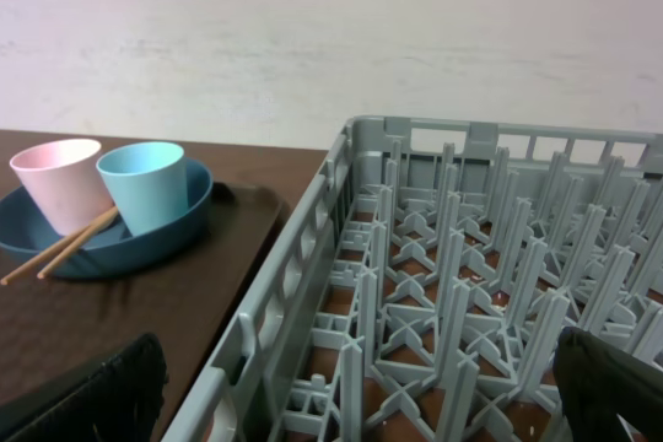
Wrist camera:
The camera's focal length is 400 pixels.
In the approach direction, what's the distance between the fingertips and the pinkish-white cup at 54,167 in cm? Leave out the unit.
26.9
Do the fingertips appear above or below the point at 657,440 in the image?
above
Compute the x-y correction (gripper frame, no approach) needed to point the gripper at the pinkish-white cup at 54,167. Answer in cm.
26.8 to the left, then 3.4 down
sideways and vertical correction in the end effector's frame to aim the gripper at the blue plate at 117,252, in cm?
19.7 to the left, then 9.3 down
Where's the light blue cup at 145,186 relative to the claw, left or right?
left
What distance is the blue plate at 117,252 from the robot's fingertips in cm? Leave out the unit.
30.8
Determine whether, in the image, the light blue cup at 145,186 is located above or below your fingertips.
above
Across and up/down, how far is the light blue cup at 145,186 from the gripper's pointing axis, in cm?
18.5 to the left, then 5.0 down
